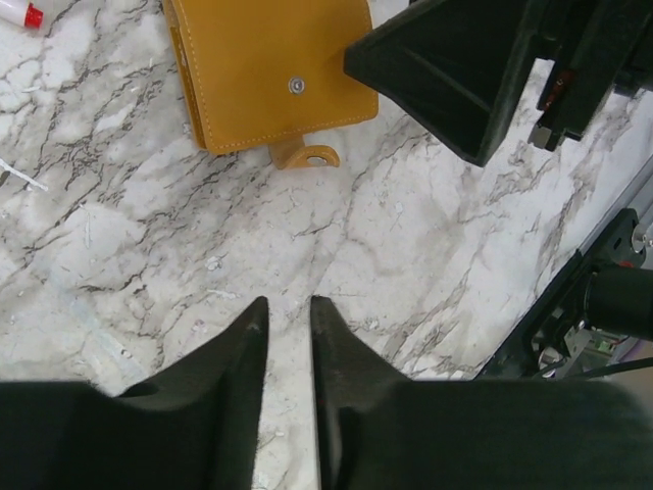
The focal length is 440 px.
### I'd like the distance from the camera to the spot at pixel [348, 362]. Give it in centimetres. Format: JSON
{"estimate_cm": 8.8}

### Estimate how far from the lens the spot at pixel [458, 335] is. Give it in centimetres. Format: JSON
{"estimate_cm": 34.3}

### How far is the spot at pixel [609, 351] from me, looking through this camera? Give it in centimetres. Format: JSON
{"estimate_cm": 46.7}

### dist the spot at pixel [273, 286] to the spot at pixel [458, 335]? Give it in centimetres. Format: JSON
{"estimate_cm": 16.7}

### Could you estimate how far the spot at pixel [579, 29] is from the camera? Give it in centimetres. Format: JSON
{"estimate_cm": 13.8}

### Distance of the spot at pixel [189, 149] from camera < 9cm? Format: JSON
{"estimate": false}

